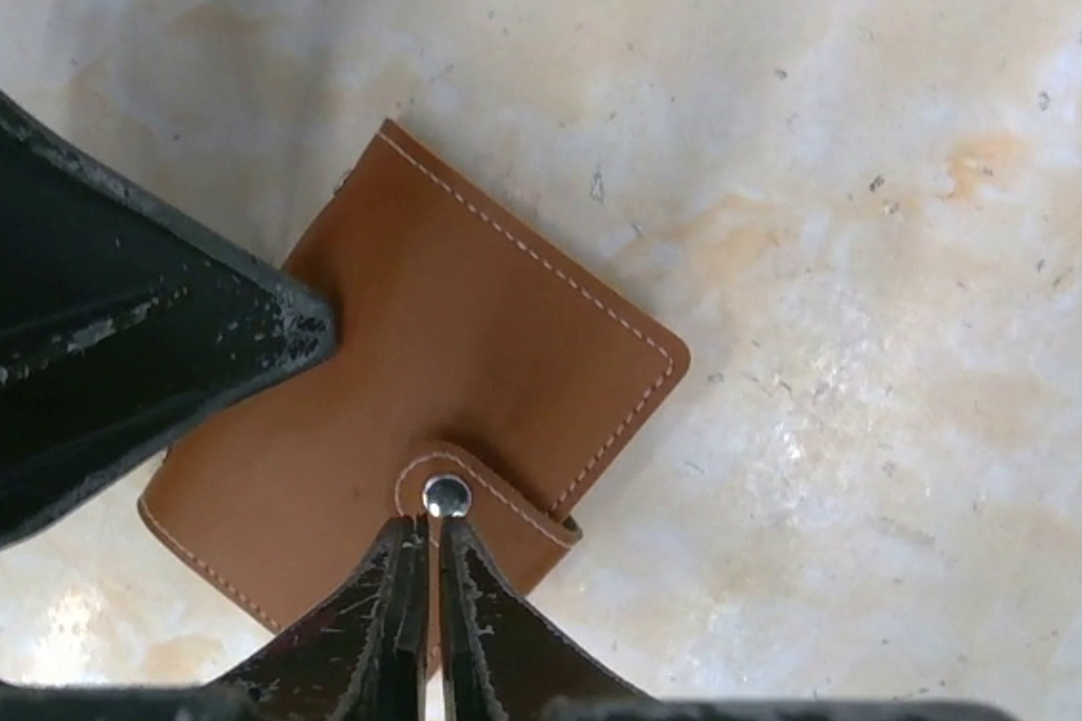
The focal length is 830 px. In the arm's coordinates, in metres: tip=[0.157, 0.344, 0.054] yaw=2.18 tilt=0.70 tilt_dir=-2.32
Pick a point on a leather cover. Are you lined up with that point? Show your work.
Leather cover: pixel (499, 374)
Going straight down, the gripper lands at: (457, 484)
Error right in the image ≈ 0.009 m
Error up in the image ≈ 0.025 m
Image right, in the arm's axes = (cos(yaw), sin(yaw)) = (cos(2.18), sin(2.18)) = (-0.572, 0.820)
Image up, in the arm's axes = (-sin(yaw), cos(yaw)) = (-0.820, -0.572)
Move = error right × image right + error up × image up = 0.009 × (-0.572, 0.820) + 0.025 × (-0.820, -0.572) = (-0.026, -0.007) m
Target = tip + move = (0.157, 0.344) + (-0.026, -0.007) = (0.131, 0.337) m
Length of the move = √((-0.026)² + (-0.007)²) = 0.027 m
Lined up (within 0.02 m)? 0.027 ≥ 0.02, so no
